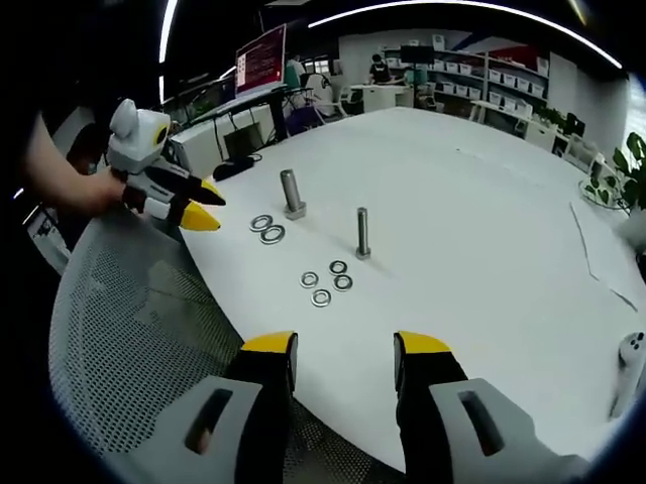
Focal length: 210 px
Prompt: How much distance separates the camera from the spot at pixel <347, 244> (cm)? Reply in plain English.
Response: The z-distance from the camera to the spot at pixel <347, 244> is 25.0 cm.

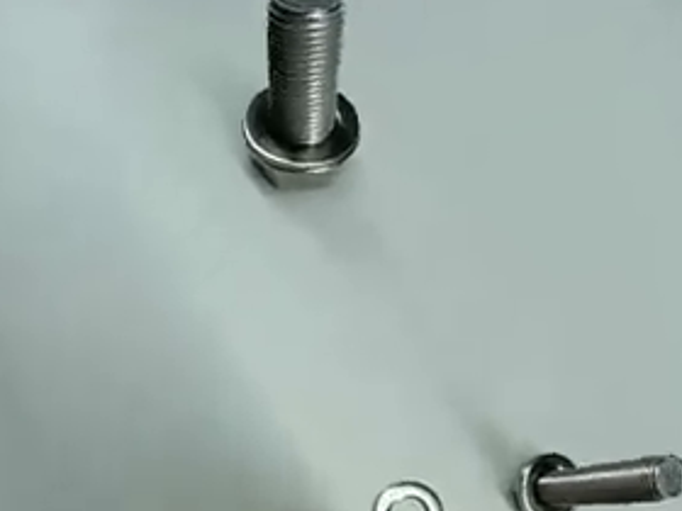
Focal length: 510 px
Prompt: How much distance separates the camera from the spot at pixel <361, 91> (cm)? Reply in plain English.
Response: The z-distance from the camera to the spot at pixel <361, 91> is 19.3 cm.

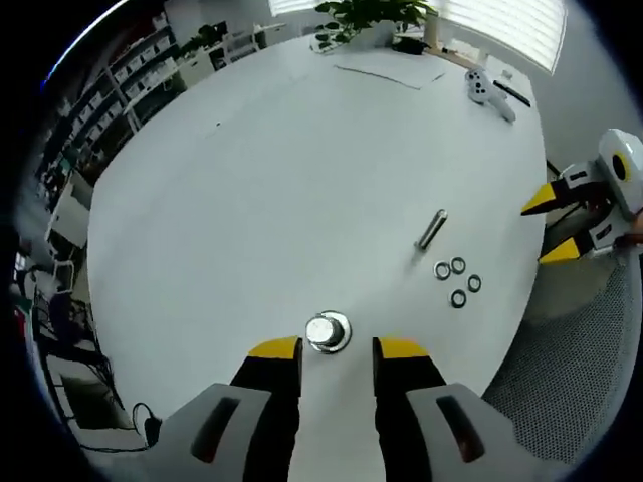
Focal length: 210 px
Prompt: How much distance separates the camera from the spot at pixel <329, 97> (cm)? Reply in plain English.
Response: The z-distance from the camera to the spot at pixel <329, 97> is 33.9 cm.

